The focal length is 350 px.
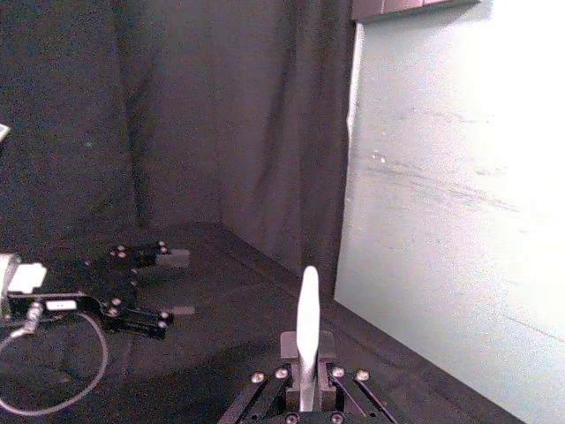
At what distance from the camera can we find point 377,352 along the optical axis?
0.422m

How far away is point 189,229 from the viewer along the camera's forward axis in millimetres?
794

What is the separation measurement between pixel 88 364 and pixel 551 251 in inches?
26.55

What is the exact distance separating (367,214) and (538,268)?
0.360 m

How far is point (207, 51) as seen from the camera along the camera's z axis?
0.711 metres

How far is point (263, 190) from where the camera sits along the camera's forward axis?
86.0 cm

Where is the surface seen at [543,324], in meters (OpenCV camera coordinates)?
(0.437, 0.187, 0.575)

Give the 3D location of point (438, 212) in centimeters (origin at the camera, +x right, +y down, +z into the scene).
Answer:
(31.4, -0.1, 69.6)

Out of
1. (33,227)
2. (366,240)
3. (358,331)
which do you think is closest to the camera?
(358,331)

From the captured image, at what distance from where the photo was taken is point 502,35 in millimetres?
568

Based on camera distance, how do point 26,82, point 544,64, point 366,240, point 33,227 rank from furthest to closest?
1. point 366,240
2. point 33,227
3. point 26,82
4. point 544,64

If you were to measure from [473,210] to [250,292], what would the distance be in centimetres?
43.6

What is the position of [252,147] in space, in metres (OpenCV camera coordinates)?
(-0.070, -0.152, 0.816)

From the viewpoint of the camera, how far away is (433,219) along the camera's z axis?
2.318 ft

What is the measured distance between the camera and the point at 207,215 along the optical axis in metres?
0.845

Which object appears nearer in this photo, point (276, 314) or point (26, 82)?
point (276, 314)

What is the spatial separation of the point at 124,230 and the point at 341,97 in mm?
568

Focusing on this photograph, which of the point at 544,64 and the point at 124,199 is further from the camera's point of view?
the point at 124,199

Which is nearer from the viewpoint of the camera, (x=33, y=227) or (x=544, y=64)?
(x=544, y=64)

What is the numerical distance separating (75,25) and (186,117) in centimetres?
24.4

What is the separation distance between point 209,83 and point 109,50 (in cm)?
19.4

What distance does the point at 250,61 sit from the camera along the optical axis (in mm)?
747

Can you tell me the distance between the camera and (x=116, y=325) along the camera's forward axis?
302 mm
